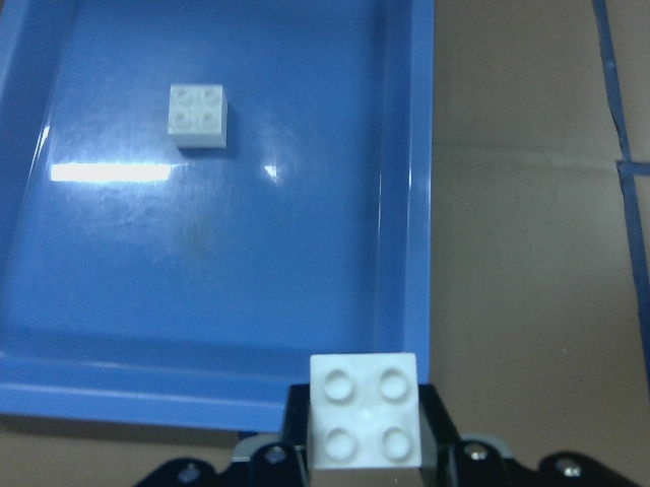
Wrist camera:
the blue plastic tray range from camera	27.8 cm
